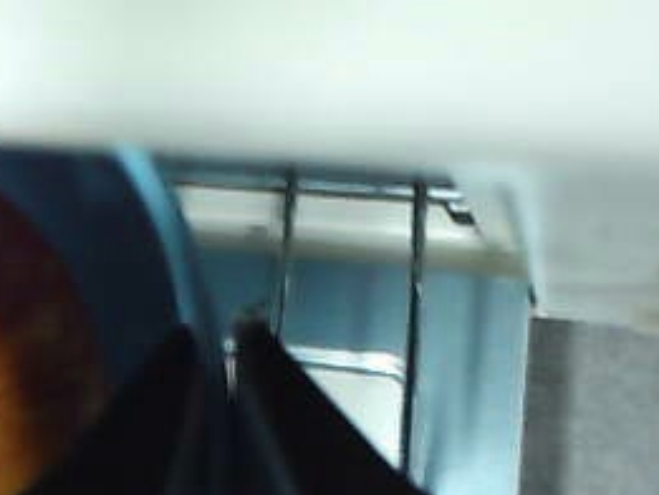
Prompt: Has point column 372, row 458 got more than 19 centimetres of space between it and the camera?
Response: no

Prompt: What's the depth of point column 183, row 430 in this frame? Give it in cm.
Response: 10.4 centimetres from the camera.

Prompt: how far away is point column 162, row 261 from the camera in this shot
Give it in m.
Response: The depth is 0.140 metres.

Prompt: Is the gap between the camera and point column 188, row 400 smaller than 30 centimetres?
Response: yes

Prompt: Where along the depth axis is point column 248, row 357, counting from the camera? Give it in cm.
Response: Approximately 12.2 centimetres.

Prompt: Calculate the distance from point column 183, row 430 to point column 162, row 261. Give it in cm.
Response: Looks like 3.9 centimetres.

